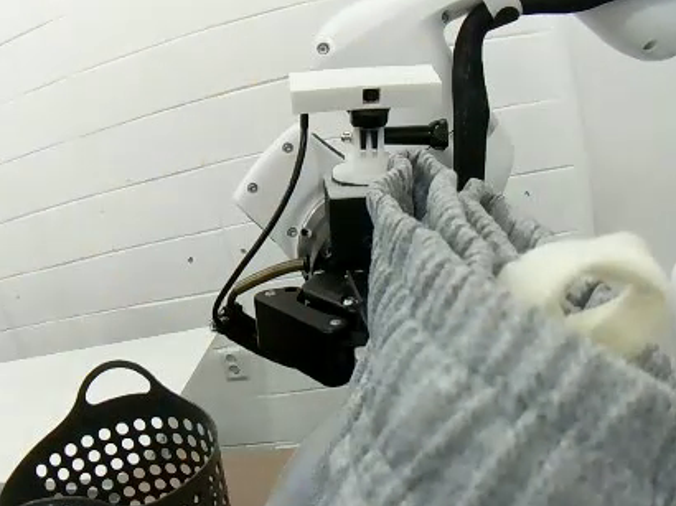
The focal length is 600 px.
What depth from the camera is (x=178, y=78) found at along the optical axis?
1680 mm

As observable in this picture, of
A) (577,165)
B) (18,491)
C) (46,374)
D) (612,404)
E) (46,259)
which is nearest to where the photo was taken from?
(612,404)

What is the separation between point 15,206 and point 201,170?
0.673 m

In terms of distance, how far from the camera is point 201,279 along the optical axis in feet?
5.946

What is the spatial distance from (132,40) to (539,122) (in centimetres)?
119.7

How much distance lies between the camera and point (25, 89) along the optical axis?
168.4 cm

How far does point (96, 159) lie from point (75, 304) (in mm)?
500

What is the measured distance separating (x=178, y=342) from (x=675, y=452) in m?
1.339

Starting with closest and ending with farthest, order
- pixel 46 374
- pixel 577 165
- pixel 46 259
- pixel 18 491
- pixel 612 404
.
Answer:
1. pixel 612 404
2. pixel 18 491
3. pixel 46 374
4. pixel 577 165
5. pixel 46 259

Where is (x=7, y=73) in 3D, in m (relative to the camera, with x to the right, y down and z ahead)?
(-1.049, -0.607, 1.666)

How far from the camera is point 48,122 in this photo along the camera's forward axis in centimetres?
171.4

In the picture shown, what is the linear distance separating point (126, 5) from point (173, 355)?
3.497 ft

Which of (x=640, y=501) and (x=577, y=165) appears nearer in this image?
(x=640, y=501)

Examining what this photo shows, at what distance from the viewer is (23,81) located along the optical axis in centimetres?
167.3

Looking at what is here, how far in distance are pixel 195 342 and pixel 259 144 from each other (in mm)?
670

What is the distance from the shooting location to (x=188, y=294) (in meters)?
1.826

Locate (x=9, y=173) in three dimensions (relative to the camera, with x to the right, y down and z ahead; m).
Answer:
(-1.081, -0.286, 1.765)

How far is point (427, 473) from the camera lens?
0.251ft

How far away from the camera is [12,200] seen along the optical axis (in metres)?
1.789

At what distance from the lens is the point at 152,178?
1753mm

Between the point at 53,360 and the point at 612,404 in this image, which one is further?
the point at 53,360

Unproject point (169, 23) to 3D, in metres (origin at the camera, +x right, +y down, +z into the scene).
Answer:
(-0.487, -0.687, 1.633)

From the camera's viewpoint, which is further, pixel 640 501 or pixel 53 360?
pixel 53 360
